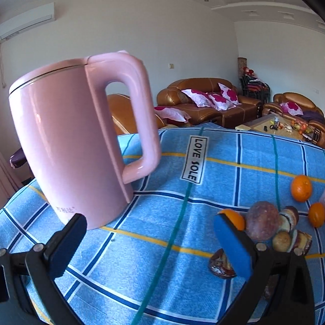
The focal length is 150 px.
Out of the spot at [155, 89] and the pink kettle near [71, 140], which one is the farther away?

spot at [155, 89]

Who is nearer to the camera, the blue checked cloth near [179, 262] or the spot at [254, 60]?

blue checked cloth near [179, 262]

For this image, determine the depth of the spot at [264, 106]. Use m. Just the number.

2.598

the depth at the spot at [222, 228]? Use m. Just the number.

0.092

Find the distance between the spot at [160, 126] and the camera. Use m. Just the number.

0.933

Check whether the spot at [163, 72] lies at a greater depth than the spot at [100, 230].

Yes

